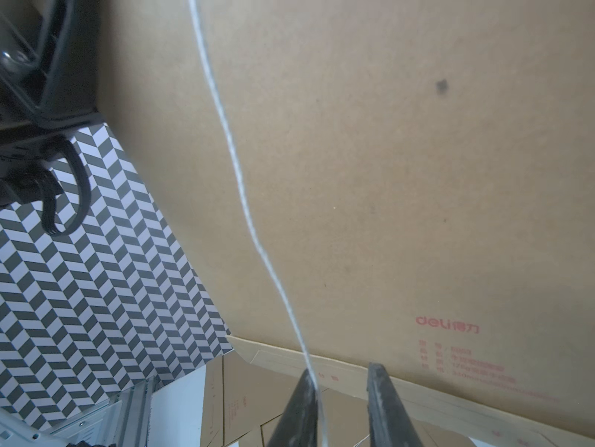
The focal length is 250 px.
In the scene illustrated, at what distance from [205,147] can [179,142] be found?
20 mm

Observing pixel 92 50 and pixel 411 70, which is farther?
pixel 92 50

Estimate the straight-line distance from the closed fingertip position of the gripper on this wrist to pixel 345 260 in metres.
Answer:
0.046

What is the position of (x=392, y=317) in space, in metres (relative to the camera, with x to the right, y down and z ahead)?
(0.047, 0.043, 0.116)

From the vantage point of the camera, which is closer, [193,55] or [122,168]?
[193,55]

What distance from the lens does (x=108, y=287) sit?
22.51 inches

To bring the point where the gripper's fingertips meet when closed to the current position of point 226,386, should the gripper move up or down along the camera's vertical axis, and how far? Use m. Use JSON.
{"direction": "down", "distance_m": 0.283}

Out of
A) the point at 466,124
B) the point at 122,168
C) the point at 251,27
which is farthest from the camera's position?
the point at 122,168

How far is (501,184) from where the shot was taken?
0.067 meters

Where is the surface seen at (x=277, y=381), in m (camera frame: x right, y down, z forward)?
(-0.041, 0.321, 0.535)

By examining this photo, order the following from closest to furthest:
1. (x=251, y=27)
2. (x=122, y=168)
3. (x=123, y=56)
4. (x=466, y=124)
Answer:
(x=466, y=124) < (x=251, y=27) < (x=123, y=56) < (x=122, y=168)

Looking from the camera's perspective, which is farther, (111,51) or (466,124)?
(111,51)

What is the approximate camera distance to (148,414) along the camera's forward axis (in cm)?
53.7

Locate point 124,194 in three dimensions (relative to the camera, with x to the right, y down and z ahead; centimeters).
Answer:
(-34.8, -5.3, 55.2)

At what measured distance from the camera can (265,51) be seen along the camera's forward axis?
89 mm

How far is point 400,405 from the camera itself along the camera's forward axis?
68mm

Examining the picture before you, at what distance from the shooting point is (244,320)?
20.6cm

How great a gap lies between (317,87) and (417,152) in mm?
39

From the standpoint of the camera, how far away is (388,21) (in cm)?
6.6

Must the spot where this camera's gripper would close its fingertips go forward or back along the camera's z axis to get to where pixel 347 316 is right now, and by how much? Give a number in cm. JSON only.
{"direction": "forward", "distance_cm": 4.3}

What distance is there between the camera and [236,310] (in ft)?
0.670

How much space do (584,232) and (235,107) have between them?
12.4 centimetres

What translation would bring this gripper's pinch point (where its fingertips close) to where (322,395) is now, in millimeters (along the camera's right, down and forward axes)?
(35, 262, 384)

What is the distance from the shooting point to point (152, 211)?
576 mm

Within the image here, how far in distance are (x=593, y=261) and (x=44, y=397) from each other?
0.835 m

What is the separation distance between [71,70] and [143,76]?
0.032 m

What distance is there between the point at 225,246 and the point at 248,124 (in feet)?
0.267
